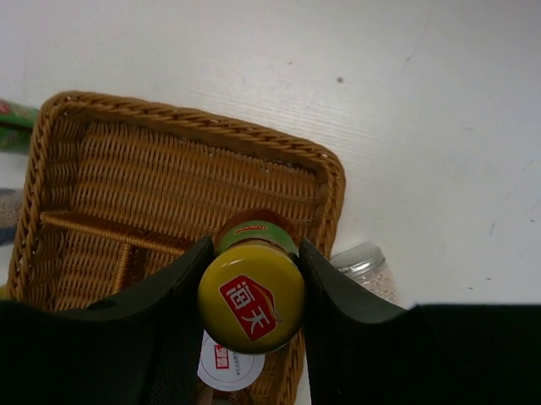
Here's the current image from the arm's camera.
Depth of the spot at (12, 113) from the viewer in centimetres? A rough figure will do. 31cm
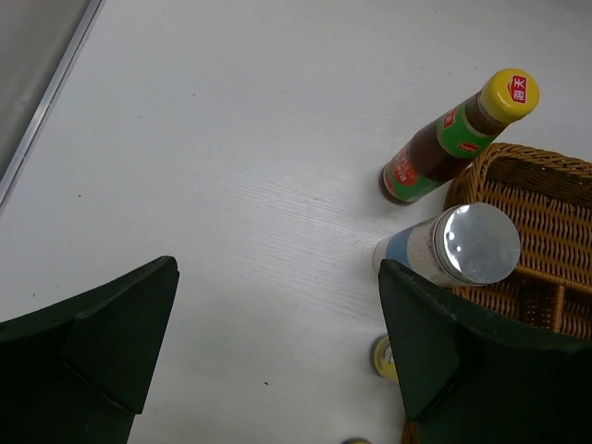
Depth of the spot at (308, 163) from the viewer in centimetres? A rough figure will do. 41cm
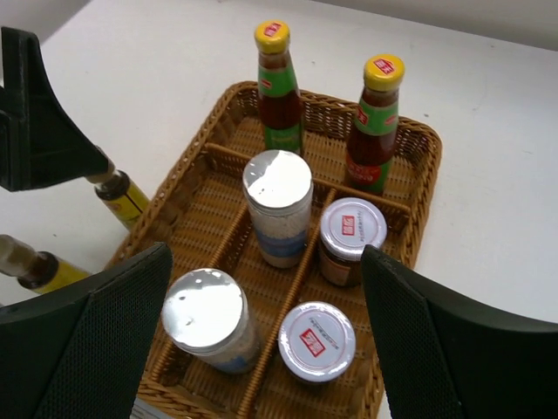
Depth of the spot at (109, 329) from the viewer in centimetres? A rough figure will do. 10cm
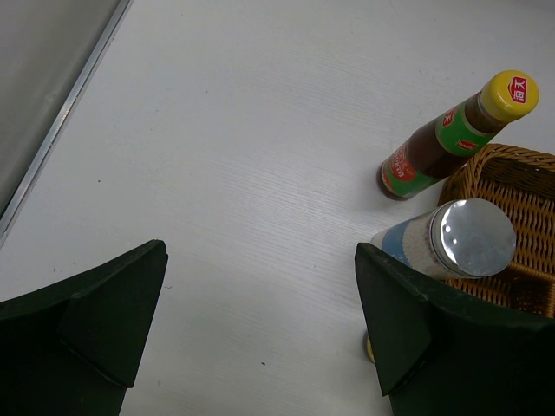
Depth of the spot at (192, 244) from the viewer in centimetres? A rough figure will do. 38cm
